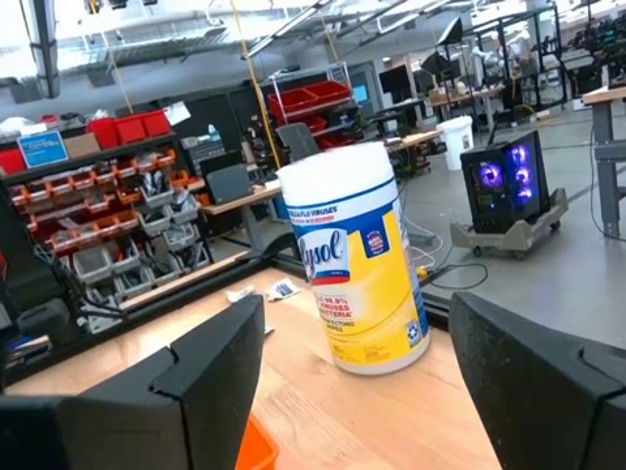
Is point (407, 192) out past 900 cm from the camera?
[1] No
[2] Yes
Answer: 1
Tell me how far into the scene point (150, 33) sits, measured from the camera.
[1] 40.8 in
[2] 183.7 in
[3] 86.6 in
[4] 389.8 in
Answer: 2
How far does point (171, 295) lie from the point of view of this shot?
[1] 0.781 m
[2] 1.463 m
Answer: 1
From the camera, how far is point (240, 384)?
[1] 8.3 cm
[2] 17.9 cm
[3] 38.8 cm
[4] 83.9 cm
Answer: 1
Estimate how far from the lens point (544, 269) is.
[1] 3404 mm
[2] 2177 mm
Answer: 2
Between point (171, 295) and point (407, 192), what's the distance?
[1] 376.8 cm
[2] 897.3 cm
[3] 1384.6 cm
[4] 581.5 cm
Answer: 1
